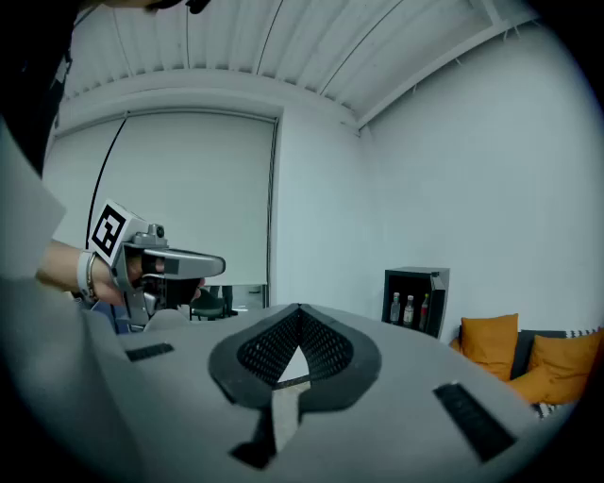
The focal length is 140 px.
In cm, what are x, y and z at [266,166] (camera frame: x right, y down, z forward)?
(-33.7, -68.1, 127.6)

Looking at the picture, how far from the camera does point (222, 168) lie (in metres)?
1.109

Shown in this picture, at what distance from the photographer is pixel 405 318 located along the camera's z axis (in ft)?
2.586

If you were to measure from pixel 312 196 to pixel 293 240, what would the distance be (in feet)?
1.347

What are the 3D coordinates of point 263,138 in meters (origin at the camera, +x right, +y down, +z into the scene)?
(-0.393, -1.032, 1.289)

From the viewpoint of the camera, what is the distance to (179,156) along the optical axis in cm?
95.3

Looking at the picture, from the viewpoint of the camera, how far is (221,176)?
3.615 ft

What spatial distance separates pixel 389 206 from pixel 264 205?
1218 mm

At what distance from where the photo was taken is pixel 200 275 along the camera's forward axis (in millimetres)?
155

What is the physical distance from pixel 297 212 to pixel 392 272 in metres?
0.835

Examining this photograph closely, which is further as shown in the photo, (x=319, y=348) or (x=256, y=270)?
(x=256, y=270)

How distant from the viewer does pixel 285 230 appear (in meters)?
1.049

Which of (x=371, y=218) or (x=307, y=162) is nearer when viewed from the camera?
(x=307, y=162)

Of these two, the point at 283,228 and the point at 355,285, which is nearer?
the point at 283,228

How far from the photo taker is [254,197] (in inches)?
47.38

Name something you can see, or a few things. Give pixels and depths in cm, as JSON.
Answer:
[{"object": "fridge", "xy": [415, 301], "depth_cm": 77.6}]

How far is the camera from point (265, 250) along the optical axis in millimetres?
1197

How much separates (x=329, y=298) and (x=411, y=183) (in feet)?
4.168
